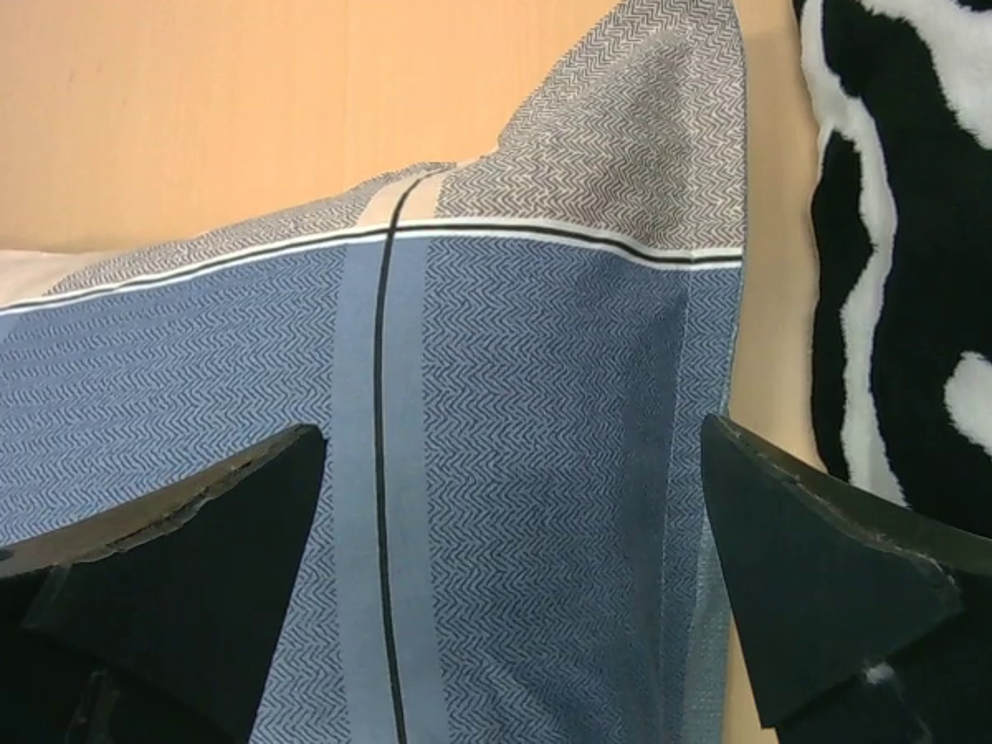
Question: What is the current distance between the fingertips and the pillow near <501, 329>? Use mm. A rough figure will do. Spell it out.
Answer: Sixty-four millimetres.

